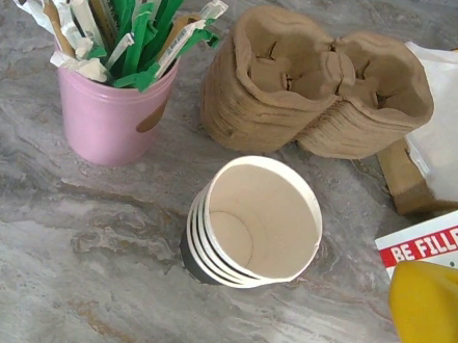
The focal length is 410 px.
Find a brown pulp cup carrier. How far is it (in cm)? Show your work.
Pixel: (283, 83)
Opposite edges: (313, 152), (322, 29)
Span in the image = sqrt((322 - 313)^2 + (152 - 29)^2) = 123 px
Physical span: about 13.5 cm
Distance from the camera = focal length * physical span / span in the image = 410 * 13.5 / 123 = 45.0 cm
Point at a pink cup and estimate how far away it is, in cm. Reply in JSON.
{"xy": [109, 122], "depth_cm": 36.0}
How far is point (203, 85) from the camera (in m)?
0.452
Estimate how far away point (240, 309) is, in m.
0.408
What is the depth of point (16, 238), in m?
0.398
